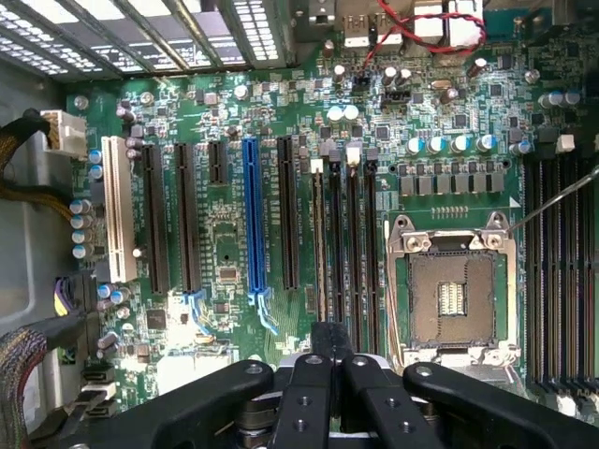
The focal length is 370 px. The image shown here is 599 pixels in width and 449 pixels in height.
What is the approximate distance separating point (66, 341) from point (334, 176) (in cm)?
16.1

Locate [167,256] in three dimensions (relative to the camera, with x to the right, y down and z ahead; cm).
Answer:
(-8.1, 1.7, 22.6)

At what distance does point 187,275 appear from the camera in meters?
0.22

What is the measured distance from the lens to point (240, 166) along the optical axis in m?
0.22

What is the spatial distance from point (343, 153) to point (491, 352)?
5.77 inches

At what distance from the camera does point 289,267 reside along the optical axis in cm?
21.7

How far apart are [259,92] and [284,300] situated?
12.7 centimetres

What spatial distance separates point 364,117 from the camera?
0.22m

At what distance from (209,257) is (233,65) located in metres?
0.12

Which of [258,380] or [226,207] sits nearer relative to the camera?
[258,380]

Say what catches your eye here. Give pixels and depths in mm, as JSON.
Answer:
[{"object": "CPU socket", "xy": [454, 291], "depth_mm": 219}]

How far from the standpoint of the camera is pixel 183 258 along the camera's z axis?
0.22 metres

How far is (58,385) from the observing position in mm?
224

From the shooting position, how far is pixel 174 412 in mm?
82

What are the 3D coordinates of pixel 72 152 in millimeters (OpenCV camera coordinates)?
(-132, -44, 213)

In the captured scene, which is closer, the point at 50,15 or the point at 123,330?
the point at 50,15

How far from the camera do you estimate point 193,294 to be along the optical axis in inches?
8.49

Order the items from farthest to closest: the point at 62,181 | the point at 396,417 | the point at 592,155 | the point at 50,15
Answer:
the point at 62,181
the point at 592,155
the point at 50,15
the point at 396,417
